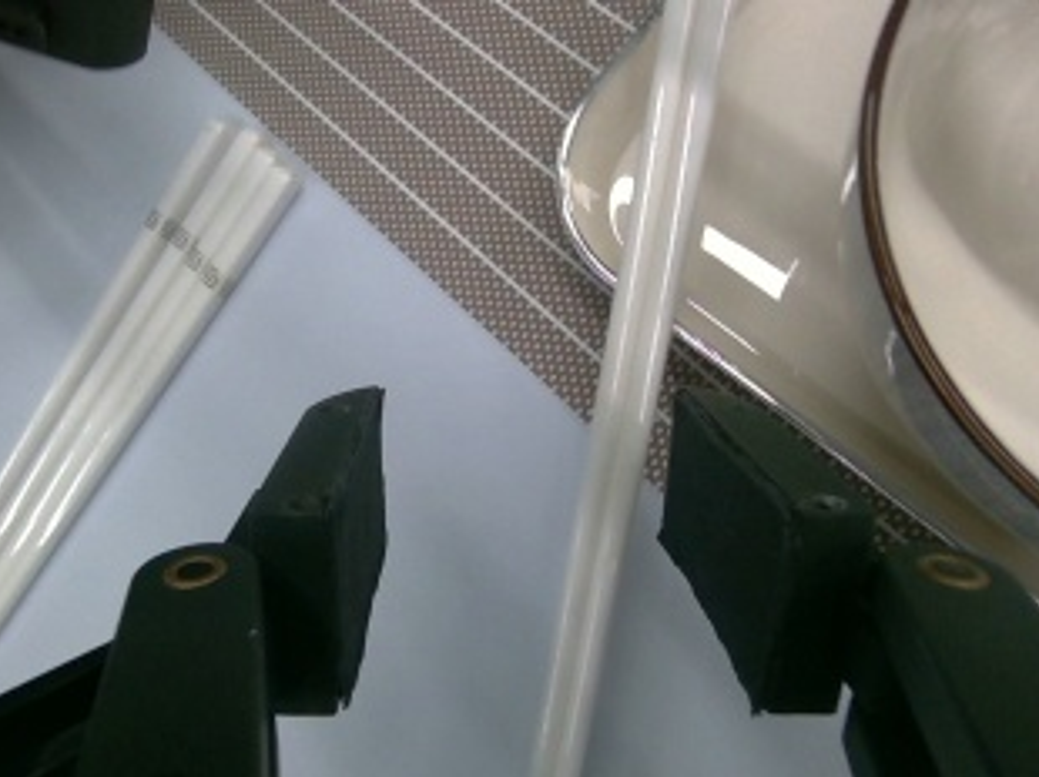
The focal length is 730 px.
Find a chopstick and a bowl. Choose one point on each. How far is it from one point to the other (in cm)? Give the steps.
Chopstick: pixel (631, 386), depth ≈ 13.9 cm
Bowl: pixel (1033, 252), depth ≈ 12.8 cm
Gap in the image plane ≈ 7.3 cm
Depth gap = 13.9 - 12.8 = 1.1 cm
Total distance = sqrt(gap in the image plane^2 + depth gap^2) = sqrt(7.3^2 + 1.1^2) = 7.4 cm
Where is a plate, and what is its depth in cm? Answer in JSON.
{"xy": [749, 286], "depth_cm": 15.3}
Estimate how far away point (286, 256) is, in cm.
19.2
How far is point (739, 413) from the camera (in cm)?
9.3
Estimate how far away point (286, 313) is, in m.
0.189
